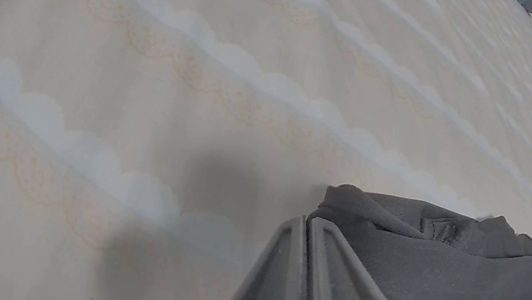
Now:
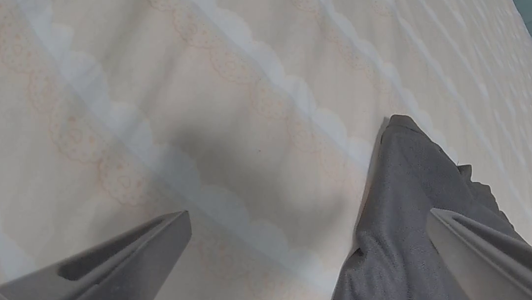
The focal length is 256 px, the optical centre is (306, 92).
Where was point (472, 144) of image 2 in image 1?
[475, 165]
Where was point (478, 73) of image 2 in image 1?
[469, 64]
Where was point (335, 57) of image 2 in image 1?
[213, 118]
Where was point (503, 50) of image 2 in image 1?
[492, 25]
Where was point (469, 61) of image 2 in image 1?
[453, 52]
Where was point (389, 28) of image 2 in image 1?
[318, 42]
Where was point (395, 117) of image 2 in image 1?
[331, 191]
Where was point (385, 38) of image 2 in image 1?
[312, 60]
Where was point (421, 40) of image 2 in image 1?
[376, 45]
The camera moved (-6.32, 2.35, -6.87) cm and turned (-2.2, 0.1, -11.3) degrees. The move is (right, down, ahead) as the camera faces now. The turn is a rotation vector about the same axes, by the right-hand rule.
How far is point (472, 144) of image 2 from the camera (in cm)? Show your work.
Match in image 1: (475, 165)
Lens distortion: too large to triangulate
Depth by eye: about 26.6 cm
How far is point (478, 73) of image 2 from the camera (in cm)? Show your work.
Match in image 1: (469, 64)
Lens distortion: too large to triangulate
Depth by eye: about 33.8 cm
